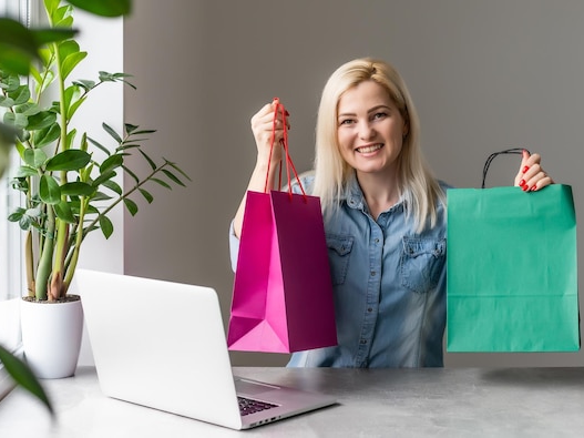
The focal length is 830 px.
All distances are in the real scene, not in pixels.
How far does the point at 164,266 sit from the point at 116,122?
2.01 ft

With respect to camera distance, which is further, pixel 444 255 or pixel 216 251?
pixel 216 251

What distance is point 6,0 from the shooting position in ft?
5.75

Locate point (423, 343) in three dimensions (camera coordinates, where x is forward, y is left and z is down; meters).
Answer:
(1.95, -0.31, 0.29)

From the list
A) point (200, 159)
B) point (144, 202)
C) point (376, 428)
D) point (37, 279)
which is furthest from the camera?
point (200, 159)

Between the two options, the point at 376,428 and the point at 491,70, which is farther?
the point at 491,70

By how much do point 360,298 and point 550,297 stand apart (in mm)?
451

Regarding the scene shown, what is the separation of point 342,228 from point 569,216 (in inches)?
20.9

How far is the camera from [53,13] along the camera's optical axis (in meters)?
1.62

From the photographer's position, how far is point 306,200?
163 centimetres

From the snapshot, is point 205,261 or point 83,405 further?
point 205,261

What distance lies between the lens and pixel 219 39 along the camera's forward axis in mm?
2918

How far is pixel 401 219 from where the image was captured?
1.94m

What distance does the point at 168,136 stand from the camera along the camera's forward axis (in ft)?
8.38

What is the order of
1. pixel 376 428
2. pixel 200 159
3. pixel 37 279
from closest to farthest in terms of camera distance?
1. pixel 376 428
2. pixel 37 279
3. pixel 200 159

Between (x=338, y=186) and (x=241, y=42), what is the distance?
1.15 m

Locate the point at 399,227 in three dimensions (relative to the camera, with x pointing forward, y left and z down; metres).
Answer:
(1.94, -0.25, 0.02)

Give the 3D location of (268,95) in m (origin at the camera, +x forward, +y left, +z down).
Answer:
(2.96, 0.08, -0.44)

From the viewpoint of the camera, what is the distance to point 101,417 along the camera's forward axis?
1.38m

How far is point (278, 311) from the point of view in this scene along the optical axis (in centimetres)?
150

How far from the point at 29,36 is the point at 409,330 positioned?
5.85 feet

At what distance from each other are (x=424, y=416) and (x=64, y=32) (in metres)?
1.26

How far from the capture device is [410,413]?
4.66 ft
